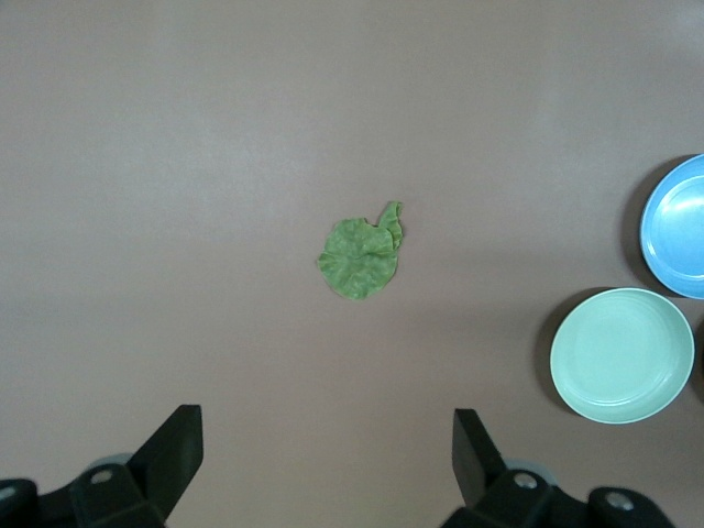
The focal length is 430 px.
The camera sees the lettuce located at <360, 255> at a depth of 0.601 m.
The Euclidean distance from the spot at pixel <578, 254> to the lettuce located at <360, 255> measures 0.307 m.
The distance of the spot at pixel <347, 111> from the mint plate located at <624, 355> is about 0.523 m.
In the real scene, the spot at pixel <252, 103> and the spot at pixel <72, 447> are separated by 0.587 m, point to point.
The camera sees the mint plate located at <624, 355> at a depth of 0.608 m.
The spot at pixel <347, 111> sits 0.574 m from the camera.
